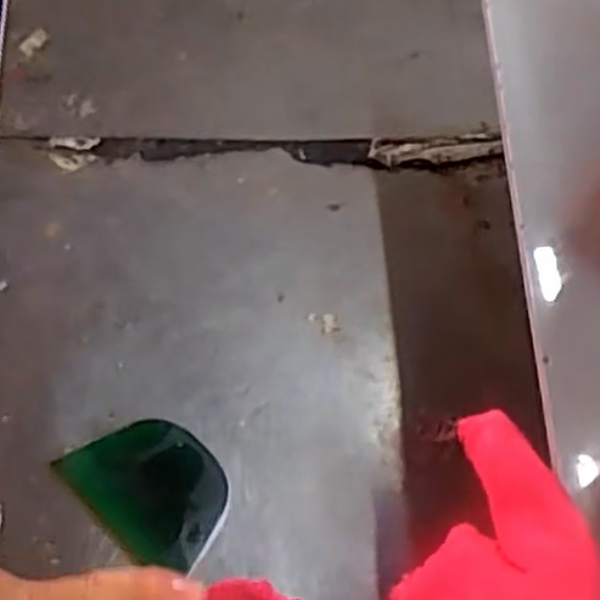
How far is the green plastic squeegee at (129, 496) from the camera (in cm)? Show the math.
Edges: (78, 447), (189, 573)
Actual span: about 7.9 cm
Apparent span = sqrt((189 - 78)^2 + (573 - 447)^2) = 168 px
Focal length: about 870 px
Distance from the camera = focal length * actual span / apparent span = 870 * 7.9 / 168 = 40.9 cm
